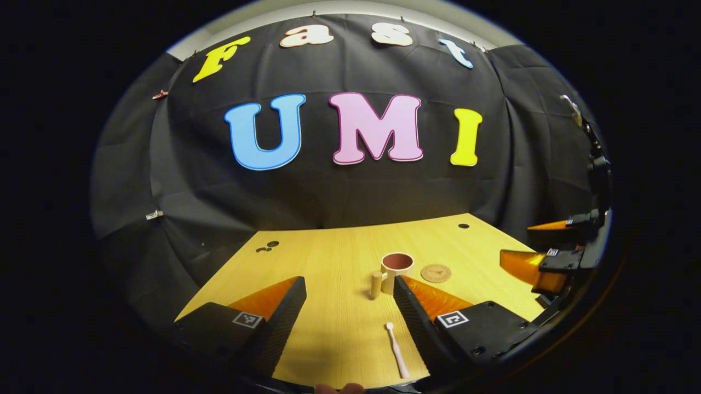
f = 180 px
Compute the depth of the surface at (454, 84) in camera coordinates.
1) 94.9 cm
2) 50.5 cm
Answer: 2)
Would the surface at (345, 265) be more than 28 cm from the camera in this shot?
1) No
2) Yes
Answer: 2)
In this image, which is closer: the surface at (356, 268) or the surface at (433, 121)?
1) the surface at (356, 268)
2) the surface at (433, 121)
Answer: 1)
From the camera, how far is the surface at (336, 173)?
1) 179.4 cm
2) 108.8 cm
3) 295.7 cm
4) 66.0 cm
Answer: 4)
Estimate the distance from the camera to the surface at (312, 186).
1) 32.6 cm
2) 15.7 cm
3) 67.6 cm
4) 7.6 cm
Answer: 3)
